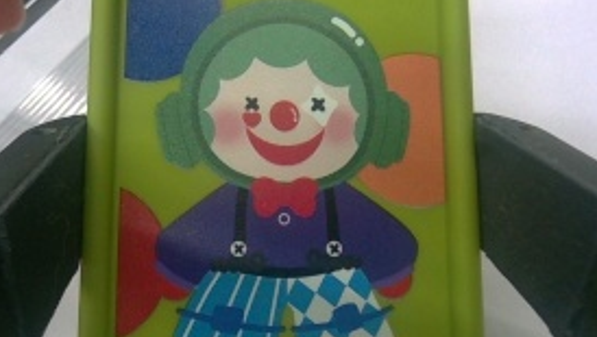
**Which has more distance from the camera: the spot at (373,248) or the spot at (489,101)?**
the spot at (489,101)

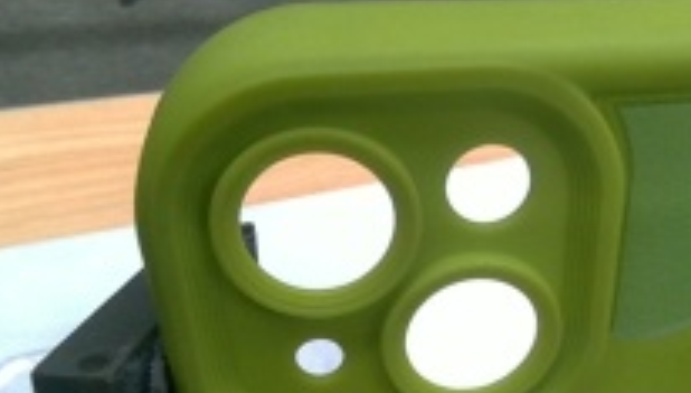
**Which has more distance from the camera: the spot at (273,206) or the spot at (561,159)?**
the spot at (273,206)

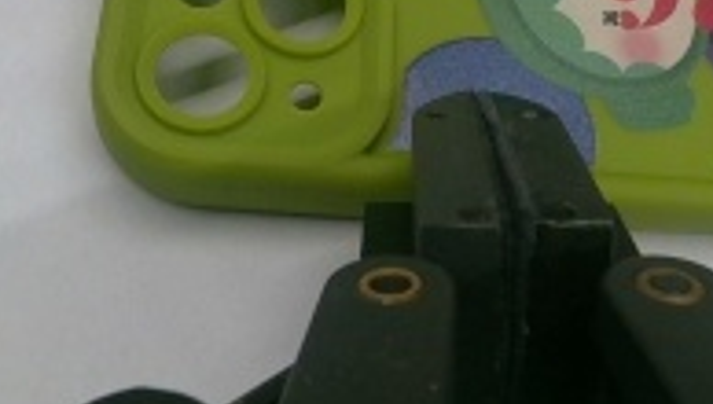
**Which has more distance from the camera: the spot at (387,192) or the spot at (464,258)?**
the spot at (387,192)

